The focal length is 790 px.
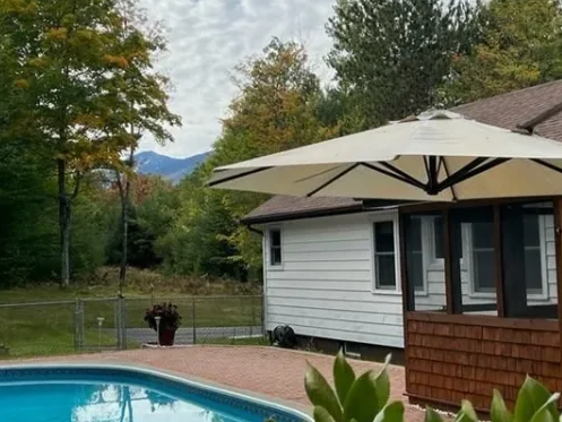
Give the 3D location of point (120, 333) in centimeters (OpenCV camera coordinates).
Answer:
(-303, 231, 1486)

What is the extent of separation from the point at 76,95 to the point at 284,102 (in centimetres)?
613

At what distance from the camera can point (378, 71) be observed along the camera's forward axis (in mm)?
24765

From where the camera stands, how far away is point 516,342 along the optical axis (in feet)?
24.5

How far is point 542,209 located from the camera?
745 centimetres

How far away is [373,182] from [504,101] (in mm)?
6881

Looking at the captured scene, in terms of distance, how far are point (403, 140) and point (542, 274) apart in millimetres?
3535

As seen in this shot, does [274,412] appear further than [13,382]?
No

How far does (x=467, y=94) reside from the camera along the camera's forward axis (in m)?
25.2

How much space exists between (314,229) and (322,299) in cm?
128

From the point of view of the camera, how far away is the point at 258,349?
14775mm

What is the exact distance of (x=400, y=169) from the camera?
5.99 m

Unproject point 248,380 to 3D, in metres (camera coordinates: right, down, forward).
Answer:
(-0.46, 2.33, 10.96)

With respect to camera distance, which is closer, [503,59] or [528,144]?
[528,144]

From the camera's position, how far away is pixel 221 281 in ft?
90.2

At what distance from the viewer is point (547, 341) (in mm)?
7179

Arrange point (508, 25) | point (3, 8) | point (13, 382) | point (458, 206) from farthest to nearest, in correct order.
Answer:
1. point (508, 25)
2. point (3, 8)
3. point (13, 382)
4. point (458, 206)

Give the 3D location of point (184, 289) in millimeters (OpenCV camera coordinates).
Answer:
(-3286, 2658, 26944)

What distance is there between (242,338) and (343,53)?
60.8 feet

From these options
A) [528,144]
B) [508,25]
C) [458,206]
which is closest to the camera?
[528,144]

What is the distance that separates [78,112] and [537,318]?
17.7 metres

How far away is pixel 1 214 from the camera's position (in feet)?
79.1
